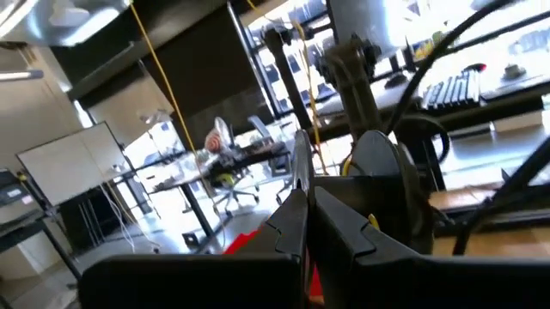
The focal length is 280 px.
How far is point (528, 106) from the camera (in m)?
0.77
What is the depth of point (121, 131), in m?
4.04
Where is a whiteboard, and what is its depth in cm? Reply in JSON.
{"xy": [70, 163], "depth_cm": 348.9}
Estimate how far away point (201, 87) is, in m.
3.75
